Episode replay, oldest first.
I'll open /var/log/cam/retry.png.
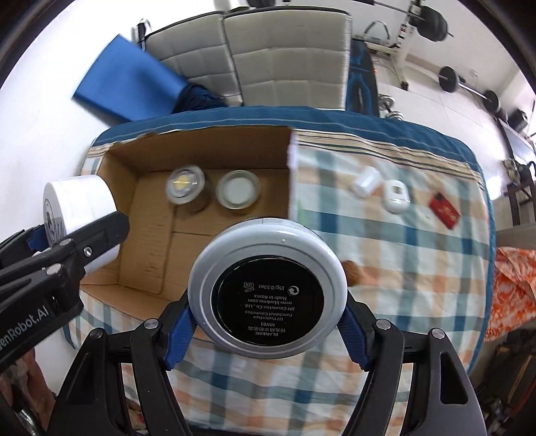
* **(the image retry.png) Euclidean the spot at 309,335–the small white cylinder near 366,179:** 272 mm
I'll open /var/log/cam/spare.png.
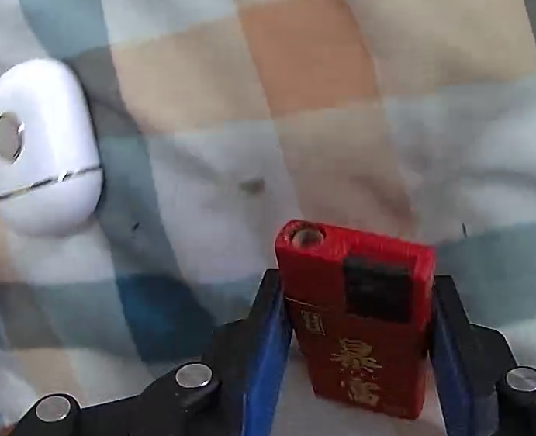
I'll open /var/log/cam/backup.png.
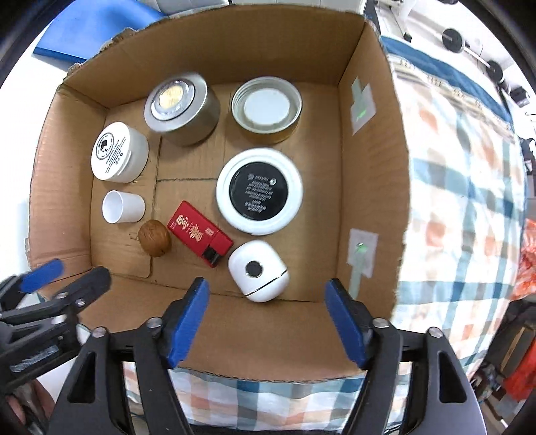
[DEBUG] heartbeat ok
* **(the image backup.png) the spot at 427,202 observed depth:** 187 mm
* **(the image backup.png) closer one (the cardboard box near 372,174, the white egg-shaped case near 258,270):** the cardboard box
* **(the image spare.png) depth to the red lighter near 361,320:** 104 mm
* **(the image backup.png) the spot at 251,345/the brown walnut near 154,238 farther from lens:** the brown walnut near 154,238
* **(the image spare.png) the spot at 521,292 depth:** 119 mm
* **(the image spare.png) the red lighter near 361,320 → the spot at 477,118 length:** 56 mm
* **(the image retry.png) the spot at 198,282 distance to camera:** 83 mm
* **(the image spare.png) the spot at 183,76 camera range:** 125 mm
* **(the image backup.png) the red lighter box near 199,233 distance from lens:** 193 mm
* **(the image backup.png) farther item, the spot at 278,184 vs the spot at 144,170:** the spot at 144,170
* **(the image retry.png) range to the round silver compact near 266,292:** 83 mm
